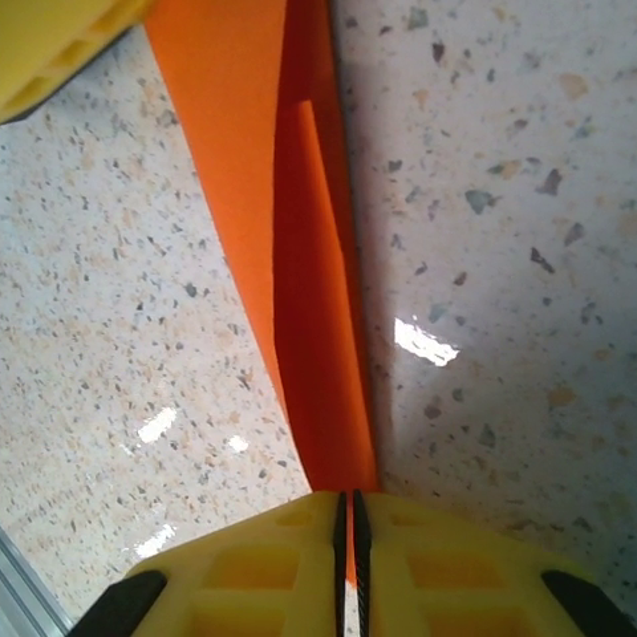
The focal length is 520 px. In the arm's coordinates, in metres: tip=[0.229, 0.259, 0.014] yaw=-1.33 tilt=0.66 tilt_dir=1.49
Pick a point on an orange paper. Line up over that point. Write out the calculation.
Orange paper: at (248, 72)
Where the gripper would land: (375, 496)
Offset right in the image ≈ -0.024 m
Offset up in the image ≈ 0.076 m
Image right, in the arm's axes = (cos(yaw), sin(yaw)) = (cos(-1.33), sin(-1.33)) = (0.238, -0.971)
Image up, in the arm's axes = (-sin(yaw), cos(yaw)) = (0.971, 0.238)
Move = offset right × image right + offset up × image up = -0.024 × (0.238, -0.971) + 0.076 × (0.971, 0.238) = (0.068, 0.041) m
Goal = tip + move = (0.229, 0.259) + (0.068, 0.041) = (0.297, 0.300) m
Distance to move = √(0.068² + 0.041²) = 0.079 m
Lined up to begin with (within 0.02 m)? 0.079 ≥ 0.02, so no
